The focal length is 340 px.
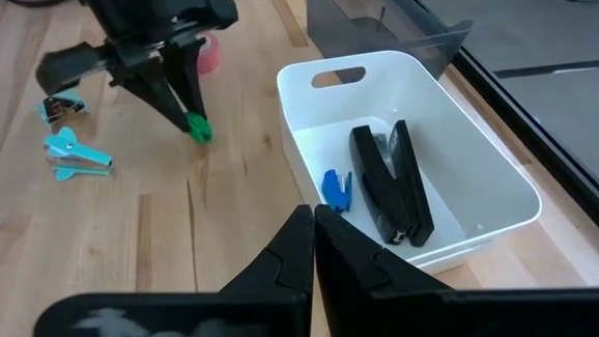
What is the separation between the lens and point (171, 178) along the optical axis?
0.314 m

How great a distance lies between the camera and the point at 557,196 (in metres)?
0.338

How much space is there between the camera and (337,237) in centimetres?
8.2

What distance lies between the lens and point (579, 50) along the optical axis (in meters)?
2.254

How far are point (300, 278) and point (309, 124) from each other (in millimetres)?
306

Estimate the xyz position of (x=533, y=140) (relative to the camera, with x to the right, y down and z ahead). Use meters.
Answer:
(0.254, -0.030, 0.371)

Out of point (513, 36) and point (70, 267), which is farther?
point (513, 36)

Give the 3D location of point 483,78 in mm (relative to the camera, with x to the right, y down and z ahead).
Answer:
(228, -112, 423)

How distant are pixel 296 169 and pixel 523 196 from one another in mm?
171

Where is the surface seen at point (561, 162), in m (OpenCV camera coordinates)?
(0.264, -0.006, 0.346)

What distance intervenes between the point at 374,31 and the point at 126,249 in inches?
17.31

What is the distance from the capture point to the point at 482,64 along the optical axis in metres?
0.442

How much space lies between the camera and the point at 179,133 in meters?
0.351

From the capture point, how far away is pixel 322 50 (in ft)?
1.496

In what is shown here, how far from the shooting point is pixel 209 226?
0.941 ft

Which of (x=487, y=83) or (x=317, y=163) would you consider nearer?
(x=317, y=163)

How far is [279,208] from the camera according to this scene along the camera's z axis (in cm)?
30.4

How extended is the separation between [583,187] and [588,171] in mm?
20

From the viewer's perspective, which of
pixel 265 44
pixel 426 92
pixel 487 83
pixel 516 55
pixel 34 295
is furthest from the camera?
pixel 516 55

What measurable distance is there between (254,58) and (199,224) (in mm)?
249

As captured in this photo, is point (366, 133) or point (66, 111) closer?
point (366, 133)

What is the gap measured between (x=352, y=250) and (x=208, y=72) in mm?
390

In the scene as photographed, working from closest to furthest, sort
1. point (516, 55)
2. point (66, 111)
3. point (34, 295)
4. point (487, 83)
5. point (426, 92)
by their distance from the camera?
point (34, 295), point (426, 92), point (66, 111), point (487, 83), point (516, 55)
